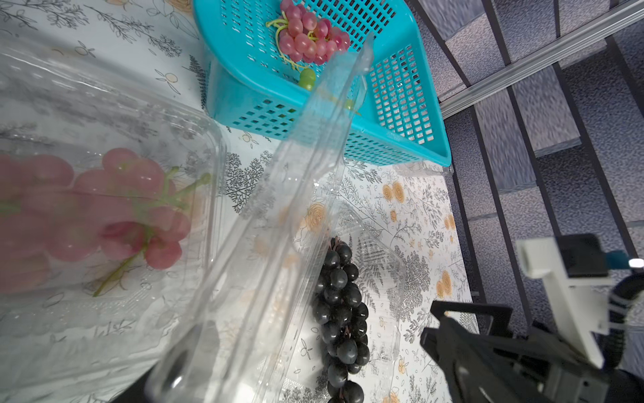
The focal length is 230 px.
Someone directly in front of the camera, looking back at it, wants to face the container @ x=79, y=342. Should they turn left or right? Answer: right
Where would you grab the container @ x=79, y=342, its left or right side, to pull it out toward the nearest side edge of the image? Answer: left
